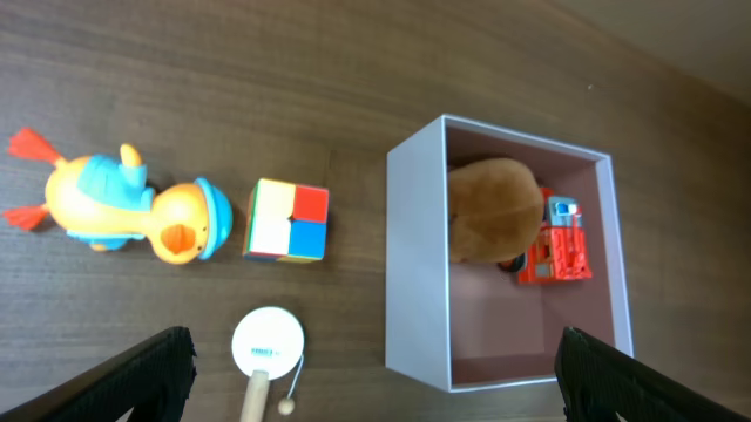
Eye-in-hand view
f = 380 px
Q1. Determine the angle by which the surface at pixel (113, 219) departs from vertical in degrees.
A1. 52 degrees

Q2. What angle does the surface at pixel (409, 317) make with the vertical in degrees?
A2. 1 degree

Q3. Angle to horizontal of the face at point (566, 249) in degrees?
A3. 13 degrees

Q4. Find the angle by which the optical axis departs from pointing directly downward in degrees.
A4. 27 degrees

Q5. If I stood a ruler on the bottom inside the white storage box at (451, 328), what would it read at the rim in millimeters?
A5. 91 mm

